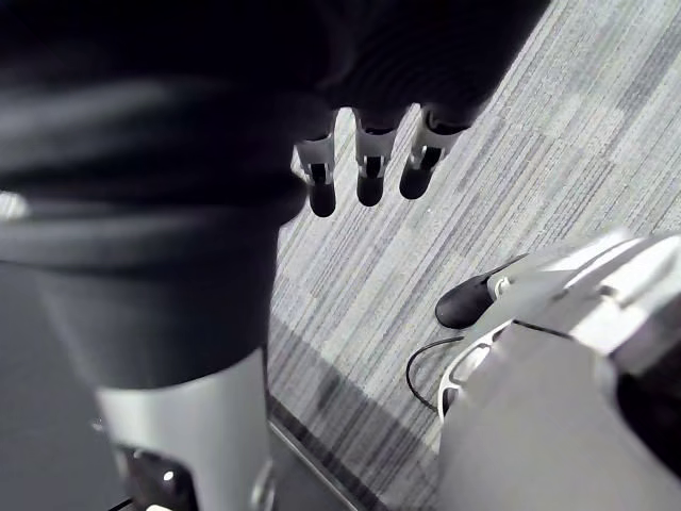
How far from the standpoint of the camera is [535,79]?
1.850 feet

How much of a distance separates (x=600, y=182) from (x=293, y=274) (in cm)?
59.1

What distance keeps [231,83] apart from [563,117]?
69.4 cm

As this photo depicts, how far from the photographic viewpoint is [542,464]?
102 millimetres

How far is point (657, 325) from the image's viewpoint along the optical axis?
11.7 centimetres

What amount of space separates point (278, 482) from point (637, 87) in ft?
2.643

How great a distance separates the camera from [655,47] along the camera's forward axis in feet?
1.641

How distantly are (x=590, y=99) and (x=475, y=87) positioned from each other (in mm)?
652

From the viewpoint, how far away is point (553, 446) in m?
0.103

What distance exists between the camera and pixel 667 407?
101mm

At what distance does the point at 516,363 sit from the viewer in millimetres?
147

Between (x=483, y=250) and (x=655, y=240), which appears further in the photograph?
(x=483, y=250)

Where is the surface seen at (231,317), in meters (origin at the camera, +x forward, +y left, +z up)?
(0.062, 0.020, -0.009)

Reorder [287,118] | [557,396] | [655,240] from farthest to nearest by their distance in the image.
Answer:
[655,240] → [557,396] → [287,118]

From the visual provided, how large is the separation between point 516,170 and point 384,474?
615 millimetres

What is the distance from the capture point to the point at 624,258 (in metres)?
0.160

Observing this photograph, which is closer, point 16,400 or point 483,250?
point 16,400

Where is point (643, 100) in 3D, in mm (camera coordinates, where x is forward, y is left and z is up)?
(513, -509, 278)

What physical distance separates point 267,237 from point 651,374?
0.137m

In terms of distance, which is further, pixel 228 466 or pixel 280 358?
pixel 280 358

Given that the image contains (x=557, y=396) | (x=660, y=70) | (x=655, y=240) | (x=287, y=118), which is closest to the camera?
(x=287, y=118)

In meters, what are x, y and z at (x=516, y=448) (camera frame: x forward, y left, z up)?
(0.112, -0.064, -0.063)

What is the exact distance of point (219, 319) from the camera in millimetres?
61
